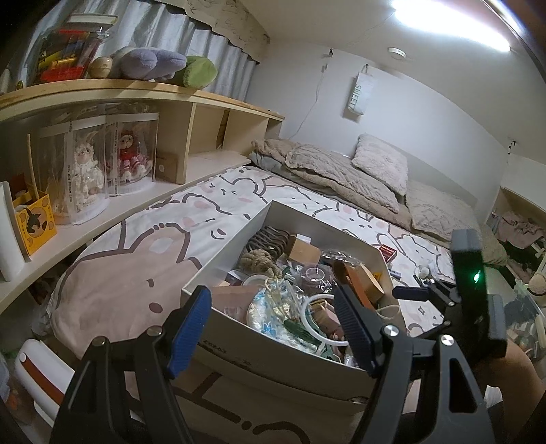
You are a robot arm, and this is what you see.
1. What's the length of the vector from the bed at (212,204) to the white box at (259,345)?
46.0 cm
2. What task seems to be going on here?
The gripper seems to be picking or sorting items from an open bin.
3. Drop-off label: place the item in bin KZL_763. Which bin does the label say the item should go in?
The item should go in bin KZL_763.
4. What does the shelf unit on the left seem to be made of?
It seems to be made of wood.
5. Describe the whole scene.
A large open bin full of mixed items sits on a patterned cloth surface, with dark gripper parts at the bottom and right. On the left is a shelf holding two clear containers with stuffed toys inside, and rounded purple and green items sit on top of it. Cushions lie near a pale wall in the background.
